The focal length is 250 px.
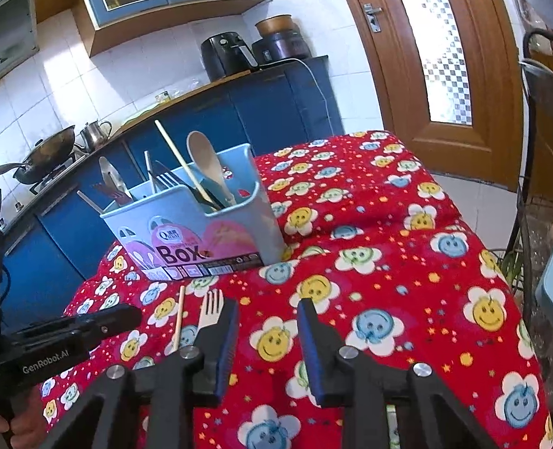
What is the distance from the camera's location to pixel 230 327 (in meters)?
0.091

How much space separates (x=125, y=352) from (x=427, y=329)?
275mm

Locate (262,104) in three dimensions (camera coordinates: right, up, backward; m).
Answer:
(-0.058, 0.549, -1.048)

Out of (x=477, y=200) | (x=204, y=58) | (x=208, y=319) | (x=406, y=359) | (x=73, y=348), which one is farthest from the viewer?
(x=204, y=58)

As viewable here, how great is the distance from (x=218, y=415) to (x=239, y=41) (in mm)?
1445

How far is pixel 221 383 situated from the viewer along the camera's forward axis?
0.066m

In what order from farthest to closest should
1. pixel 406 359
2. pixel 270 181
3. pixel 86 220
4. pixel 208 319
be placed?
pixel 86 220 > pixel 270 181 > pixel 208 319 > pixel 406 359

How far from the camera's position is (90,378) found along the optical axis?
0.178 meters

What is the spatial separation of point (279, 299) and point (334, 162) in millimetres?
261

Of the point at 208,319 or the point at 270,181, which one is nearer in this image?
the point at 208,319

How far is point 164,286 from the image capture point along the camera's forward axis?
0.270 m

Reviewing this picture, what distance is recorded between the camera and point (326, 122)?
1394 mm

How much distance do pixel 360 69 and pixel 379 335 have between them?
1496 millimetres

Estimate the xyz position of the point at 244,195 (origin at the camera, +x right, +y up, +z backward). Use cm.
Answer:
(-3.5, 3.2, -27.1)

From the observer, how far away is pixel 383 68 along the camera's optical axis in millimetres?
1100

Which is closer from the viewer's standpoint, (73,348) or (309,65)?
(73,348)

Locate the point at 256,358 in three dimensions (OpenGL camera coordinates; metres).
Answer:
(-0.014, -0.096, -0.162)

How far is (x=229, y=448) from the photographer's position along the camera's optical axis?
0.352ft

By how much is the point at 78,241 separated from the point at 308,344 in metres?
0.835

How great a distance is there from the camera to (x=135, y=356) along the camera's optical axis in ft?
0.633

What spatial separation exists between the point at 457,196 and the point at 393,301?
4.153ft

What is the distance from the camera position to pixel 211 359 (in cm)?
7.1
